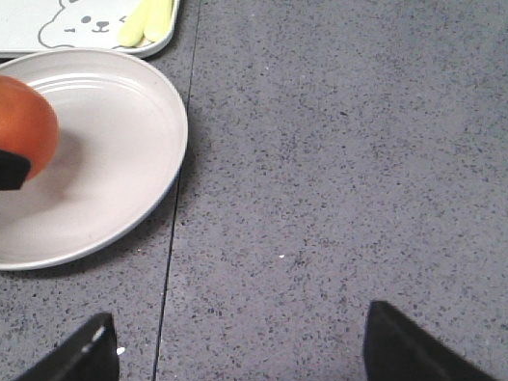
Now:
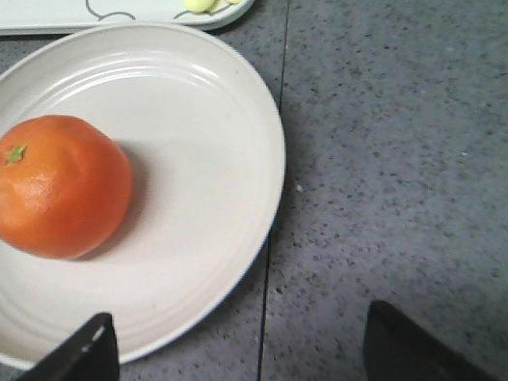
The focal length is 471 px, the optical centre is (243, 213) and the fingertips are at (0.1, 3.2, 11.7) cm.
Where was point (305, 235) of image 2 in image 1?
[202, 189]
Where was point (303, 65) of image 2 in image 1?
[204, 84]
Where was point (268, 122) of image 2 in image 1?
[177, 113]
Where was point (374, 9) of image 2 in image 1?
[254, 50]
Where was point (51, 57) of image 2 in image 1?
[9, 71]
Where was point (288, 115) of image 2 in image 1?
[193, 115]
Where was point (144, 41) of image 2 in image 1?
[84, 62]
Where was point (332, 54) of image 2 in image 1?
[224, 77]
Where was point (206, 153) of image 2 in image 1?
[132, 137]
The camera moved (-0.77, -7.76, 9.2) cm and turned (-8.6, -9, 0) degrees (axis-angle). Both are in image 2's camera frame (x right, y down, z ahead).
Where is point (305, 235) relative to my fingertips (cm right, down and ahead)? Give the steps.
In image 1: (202, 189)
Lens distortion: small
Without the rotation = (202, 189) rotated by (8.6, 9, 0) degrees = (276, 117)
Parallax in y = 117 − 235 = -118 px
Pixels from centre = 117 − 213 = -96 px
Depth = (focal length × move down − pixels from centre × move ahead) ÷ parallax = (471 × (-7.76) − (-96) × 9.2) ÷ (-118) = (-3654.96 − (-883.2)) ÷ (-118) = -2771.76 ÷ (-118) = 23.5 cm
Right of the camera = (x − centre x) × depth ÷ focal length = (305 − 243) × 23.5 ÷ 471 = 3.1 cm
Down from the camera = (y − centre y) × depth ÷ focal length = (235 − 213) × 23.5 ÷ 471 = 1.1 cm
From the fingertips = (right, down, depth) − fingertips = (3.1, 1.1, 23.5) − (0.1, 3.2, 11.7) = (3.0, -2.1, 11.8) cm
Between the fingers? no
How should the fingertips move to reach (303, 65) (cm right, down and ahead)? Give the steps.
In image 1: (204, 84)
Lens distortion: small
Without the rotation = (204, 84) rotated by (8.6, 9, 0) degrees = (278, 4)
Parallax in y = 4 − 65 = -61 px
Pixels from centre = 4 − 213 = -209 px
Depth = (focal length × move down − pixels from centre × move ahead) ÷ parallax = (471 × (-7.76) − (-209) × 9.2) ÷ (-61) = (-3654.96 − (-1922.8)) ÷ (-61) = -1732.16 ÷ (-61) = 28.4 cm
Right of the camera = (x − centre x) × depth ÷ focal length = (303 − 243) × 28.4 ÷ 471 = 3.6 cm
Down from the camera = (y − centre y) × depth ÷ focal length = (65 − 213) × 28.4 ÷ 471 = -8.9 cm
From the fingertips = (right, down, depth) − fingertips = (3.6, -8.9, 28.4) − (0.1, 3.2, 11.7) = (3.5, -12.1, 16.7) cm
Between the fingers? no
